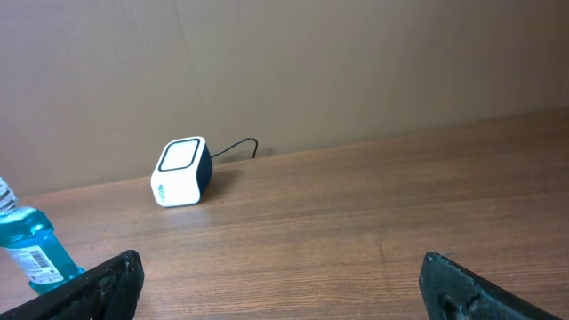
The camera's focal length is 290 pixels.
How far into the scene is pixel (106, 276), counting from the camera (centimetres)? Roughly 7.5 cm.
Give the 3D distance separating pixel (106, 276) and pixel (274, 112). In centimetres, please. Close to 54.8 cm.
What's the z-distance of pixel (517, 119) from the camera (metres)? That's 0.561 m.
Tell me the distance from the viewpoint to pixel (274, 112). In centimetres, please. 60.7 cm, roughly.
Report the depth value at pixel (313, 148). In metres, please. 0.639 m or so.
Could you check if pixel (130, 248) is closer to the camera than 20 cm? No
